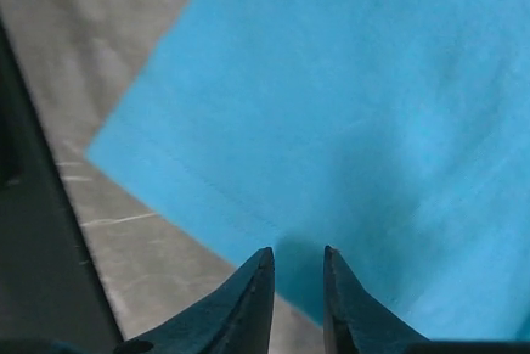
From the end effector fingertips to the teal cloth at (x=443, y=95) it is 6.7 cm.
